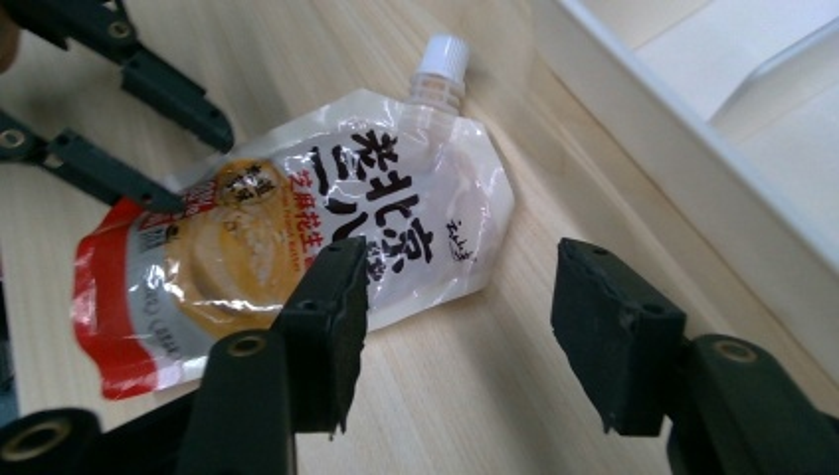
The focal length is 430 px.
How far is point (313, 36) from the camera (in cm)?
20.8
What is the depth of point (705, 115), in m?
0.151
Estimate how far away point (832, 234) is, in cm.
13.2
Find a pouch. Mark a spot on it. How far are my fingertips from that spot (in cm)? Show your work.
Where the fingertips would meet: at (453, 262), depth ~ 11.2 cm
Pouch: at (297, 238), depth ~ 15.6 cm
Forward = object depth - fingertip depth = 15.6 - 11.2 = 4.4 cm
Right of the fingertips ~ -5.3 cm
Down from the fingertips ~ -0.6 cm
Total distance = sqrt(forward**2 + right**2 + down**2) = sqrt(4.4**2 + (-5.3)**2 + (-0.6)**2) = 6.9 cm
